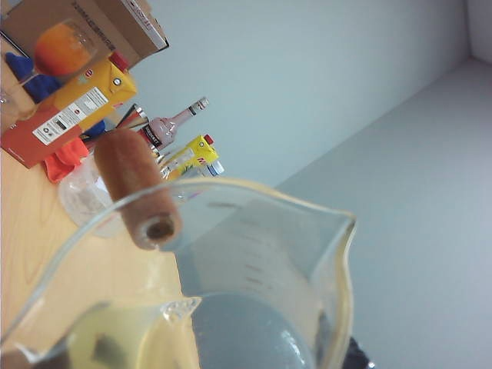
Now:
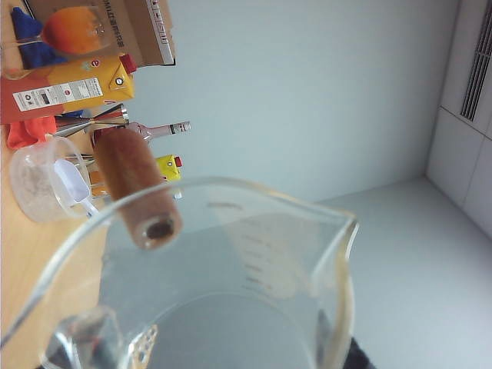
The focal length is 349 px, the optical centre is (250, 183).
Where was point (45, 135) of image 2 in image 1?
[81, 159]
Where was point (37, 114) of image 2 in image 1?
[61, 143]
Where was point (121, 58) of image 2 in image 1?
[110, 59]
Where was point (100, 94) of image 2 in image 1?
[106, 101]
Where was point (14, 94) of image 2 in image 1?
[34, 132]
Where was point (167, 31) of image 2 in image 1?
[148, 16]
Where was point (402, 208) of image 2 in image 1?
[457, 100]
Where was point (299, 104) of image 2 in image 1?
[310, 35]
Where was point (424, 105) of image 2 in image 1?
out of view
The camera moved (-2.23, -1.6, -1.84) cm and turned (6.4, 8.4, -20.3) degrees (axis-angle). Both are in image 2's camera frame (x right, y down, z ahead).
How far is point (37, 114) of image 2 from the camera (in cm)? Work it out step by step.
Same point in image 1: (61, 143)
Lens distortion: small
Without the rotation = (61, 143) rotated by (-6.4, -8.4, 20.3) degrees = (16, 103)
Disparity in x = 16 - 37 = -21 px
Pixels from centre = 16 - 250 = -234 px
Depth = (focal length * move right - pixels from centre * move ahead) / disparity = (349 * (-2.23) - (-234) * (-1.84)) / (-21) = (-778.27 - 430.56) / (-21) = -1208.83 / (-21) = 57.6 cm
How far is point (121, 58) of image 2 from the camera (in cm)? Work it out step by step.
Same point in image 1: (110, 59)
Lens distortion: small
Without the rotation = (110, 59) rotated by (-6.4, -8.4, 20.3) degrees = (103, 44)
Disparity in x = 103 - 121 = -18 px
Pixels from centre = 103 - 250 = -147 px
Depth = (focal length * move right - pixels from centre * move ahead) / disparity = (349 * (-2.23) - (-147) * (-1.84)) / (-18) = (-778.27 - 270.48) / (-18) = -1048.75 / (-18) = 58.3 cm
